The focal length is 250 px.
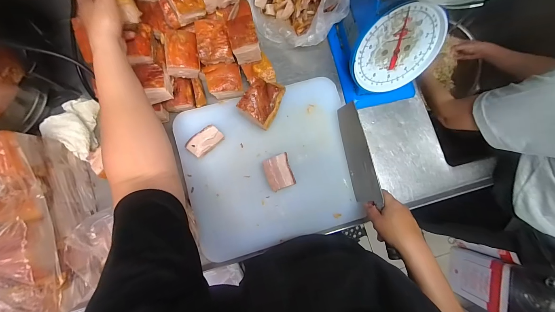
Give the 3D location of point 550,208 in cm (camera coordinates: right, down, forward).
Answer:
(57.4, 11.1, 52.8)

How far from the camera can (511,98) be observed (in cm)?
47.8

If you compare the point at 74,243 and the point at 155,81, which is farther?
the point at 155,81

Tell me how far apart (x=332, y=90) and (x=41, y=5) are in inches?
26.47

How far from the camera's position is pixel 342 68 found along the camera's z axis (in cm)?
63.5

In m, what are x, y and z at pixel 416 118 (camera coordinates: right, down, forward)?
(0.354, -0.094, 0.638)

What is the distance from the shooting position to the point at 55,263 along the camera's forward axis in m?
0.423

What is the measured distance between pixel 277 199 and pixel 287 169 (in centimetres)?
7.6

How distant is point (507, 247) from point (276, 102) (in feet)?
2.377

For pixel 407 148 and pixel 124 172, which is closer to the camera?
pixel 124 172

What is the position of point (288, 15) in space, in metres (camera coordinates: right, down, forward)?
(0.027, -0.350, 0.626)

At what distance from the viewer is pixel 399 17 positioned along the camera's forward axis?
1.578 feet

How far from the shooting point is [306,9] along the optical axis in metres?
0.632

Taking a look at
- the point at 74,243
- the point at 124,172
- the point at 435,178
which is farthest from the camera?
the point at 435,178

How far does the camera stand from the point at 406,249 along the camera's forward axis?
1.439ft

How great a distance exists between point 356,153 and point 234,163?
27.1cm

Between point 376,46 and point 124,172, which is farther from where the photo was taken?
point 376,46

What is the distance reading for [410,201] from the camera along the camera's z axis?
1.994 feet

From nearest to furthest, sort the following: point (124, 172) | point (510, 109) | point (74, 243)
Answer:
point (124, 172) → point (74, 243) → point (510, 109)

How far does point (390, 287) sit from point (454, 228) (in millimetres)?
668

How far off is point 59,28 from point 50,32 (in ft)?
0.070

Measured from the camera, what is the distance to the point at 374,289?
285 millimetres

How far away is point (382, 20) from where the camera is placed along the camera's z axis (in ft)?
1.565
